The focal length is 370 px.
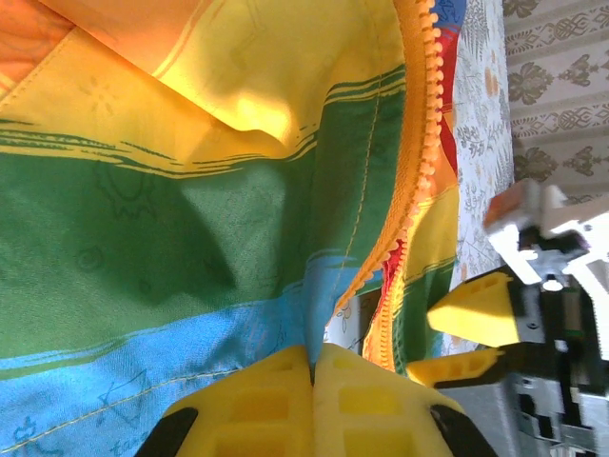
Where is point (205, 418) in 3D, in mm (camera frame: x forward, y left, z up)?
(61, 17, -31)

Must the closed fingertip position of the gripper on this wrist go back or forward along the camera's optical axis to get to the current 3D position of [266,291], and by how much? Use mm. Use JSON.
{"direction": "forward", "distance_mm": 46}

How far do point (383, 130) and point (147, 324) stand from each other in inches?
3.78

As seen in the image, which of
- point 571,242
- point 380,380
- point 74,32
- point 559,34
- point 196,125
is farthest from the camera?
point 559,34

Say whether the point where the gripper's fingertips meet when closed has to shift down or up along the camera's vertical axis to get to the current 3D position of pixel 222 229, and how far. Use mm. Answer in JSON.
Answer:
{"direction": "up", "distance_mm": 34}

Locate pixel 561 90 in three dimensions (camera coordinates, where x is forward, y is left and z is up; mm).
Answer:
(593, -411, 223)

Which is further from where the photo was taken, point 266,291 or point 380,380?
point 266,291

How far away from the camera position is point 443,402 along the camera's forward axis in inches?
2.54

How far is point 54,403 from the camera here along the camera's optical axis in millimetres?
89

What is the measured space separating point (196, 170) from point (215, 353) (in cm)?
6.2

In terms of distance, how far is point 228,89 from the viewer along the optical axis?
0.12m

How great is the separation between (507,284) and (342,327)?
0.361ft

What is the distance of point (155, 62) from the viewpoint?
10.5 centimetres

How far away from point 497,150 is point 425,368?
0.41 meters

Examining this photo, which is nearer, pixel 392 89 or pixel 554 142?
pixel 392 89

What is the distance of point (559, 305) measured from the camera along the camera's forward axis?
0.19 metres

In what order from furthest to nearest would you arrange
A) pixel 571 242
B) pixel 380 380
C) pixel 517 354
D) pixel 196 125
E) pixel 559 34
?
1. pixel 559 34
2. pixel 517 354
3. pixel 571 242
4. pixel 196 125
5. pixel 380 380

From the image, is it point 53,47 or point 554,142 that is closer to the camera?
point 53,47

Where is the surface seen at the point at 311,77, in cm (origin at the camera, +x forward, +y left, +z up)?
(13.9, -0.1, 5.7)

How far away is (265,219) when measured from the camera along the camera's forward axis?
0.14 m

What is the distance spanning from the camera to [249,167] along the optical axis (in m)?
0.14

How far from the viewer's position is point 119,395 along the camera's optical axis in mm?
101

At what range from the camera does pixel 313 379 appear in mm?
73

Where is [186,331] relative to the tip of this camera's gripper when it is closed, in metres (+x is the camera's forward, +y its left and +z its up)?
(0.024, 0.040, 0.002)

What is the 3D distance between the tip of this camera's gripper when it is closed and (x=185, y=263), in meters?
0.05

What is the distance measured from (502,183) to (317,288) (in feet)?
1.75
